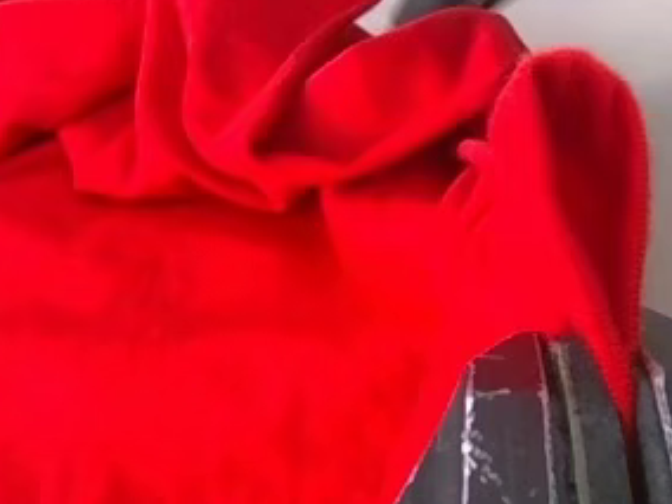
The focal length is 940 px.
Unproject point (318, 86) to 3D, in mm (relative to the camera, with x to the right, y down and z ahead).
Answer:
(-3, -28, 165)

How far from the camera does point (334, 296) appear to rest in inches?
6.26

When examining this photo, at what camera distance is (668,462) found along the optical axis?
0.203 feet

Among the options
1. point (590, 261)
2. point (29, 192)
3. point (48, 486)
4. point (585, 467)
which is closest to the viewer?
point (585, 467)

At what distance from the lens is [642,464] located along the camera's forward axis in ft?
0.21

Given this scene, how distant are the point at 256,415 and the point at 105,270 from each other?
0.05 metres

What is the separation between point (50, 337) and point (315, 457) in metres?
0.06

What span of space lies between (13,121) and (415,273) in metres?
0.09

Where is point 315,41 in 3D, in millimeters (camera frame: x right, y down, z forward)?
(-3, -37, 170)

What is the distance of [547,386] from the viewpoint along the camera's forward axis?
0.07 metres

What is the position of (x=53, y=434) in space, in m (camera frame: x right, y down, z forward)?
(-0.044, 0.029, 0.154)

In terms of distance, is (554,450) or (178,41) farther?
(178,41)

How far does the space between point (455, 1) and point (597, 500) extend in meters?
0.17

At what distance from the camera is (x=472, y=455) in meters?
0.07

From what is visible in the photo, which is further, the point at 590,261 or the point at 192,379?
the point at 192,379

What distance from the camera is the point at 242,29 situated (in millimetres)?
177

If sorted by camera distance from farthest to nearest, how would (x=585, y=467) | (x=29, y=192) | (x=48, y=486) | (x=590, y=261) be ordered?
(x=29, y=192), (x=48, y=486), (x=590, y=261), (x=585, y=467)

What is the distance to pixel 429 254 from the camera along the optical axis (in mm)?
149

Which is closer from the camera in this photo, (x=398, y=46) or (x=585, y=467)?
(x=585, y=467)

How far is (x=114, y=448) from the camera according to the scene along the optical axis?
0.489 feet

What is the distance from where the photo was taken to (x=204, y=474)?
0.464ft

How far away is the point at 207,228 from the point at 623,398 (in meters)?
0.12
